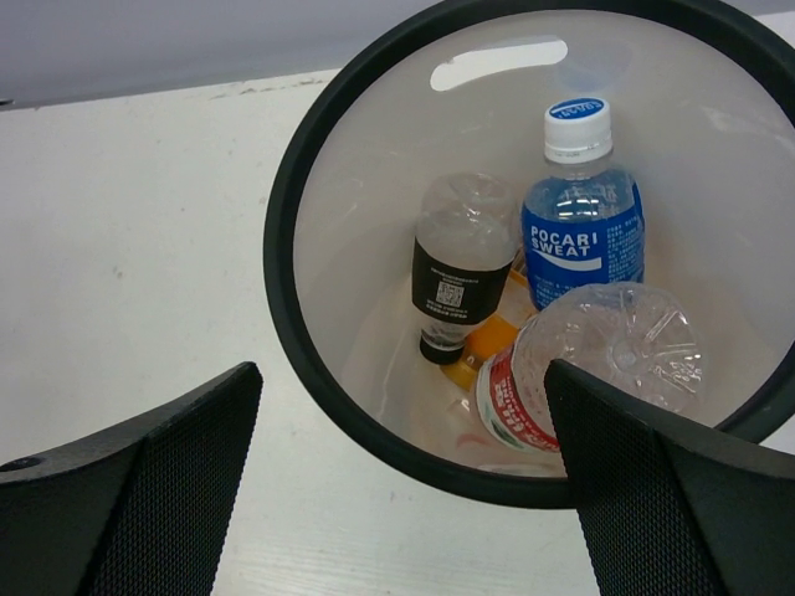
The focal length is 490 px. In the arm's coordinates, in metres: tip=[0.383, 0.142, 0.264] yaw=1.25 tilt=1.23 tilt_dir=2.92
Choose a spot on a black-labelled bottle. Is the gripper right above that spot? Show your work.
Black-labelled bottle: pixel (456, 281)
Going straight down, the gripper lands at: (495, 432)
Offset right in the picture ≈ -0.002 m
Offset up in the picture ≈ 0.070 m
Picture right, in the arm's axes = (cos(yaw), sin(yaw)) = (cos(1.25), sin(1.25)) = (0.315, 0.949)
Picture up, in the arm's axes = (-sin(yaw), cos(yaw)) = (-0.949, 0.315)
Move = offset right × picture right + offset up × picture up = -0.002 × (0.315, 0.949) + 0.070 × (-0.949, 0.315) = (-0.067, 0.020) m
New position = tip + move = (0.383, 0.142) + (-0.067, 0.020) = (0.316, 0.162) m
Distance to move = √((-0.067)² + 0.020²) = 0.070 m
Lined up (within 0.02 m)? 0.070 ≥ 0.02, so no
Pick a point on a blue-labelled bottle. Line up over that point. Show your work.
Blue-labelled bottle: pixel (581, 241)
Going straight down, the gripper lands at: (495, 432)
Offset right in the picture ≈ 0.064 m
Offset up in the picture ≈ 0.075 m
Picture right, in the arm's axes = (cos(yaw), sin(yaw)) = (cos(1.25), sin(1.25)) = (0.315, 0.949)
Picture up, in the arm's axes = (-sin(yaw), cos(yaw)) = (-0.949, 0.315)
Move = offset right × picture right + offset up × picture up = 0.064 × (0.315, 0.949) + 0.075 × (-0.949, 0.315) = (-0.051, 0.084) m
New position = tip + move = (0.383, 0.142) + (-0.051, 0.084) = (0.332, 0.226) m
Distance to move = √((-0.051)² + 0.084²) = 0.098 m
Lined up already (within 0.02 m)? 0.098 ≥ 0.02, so no
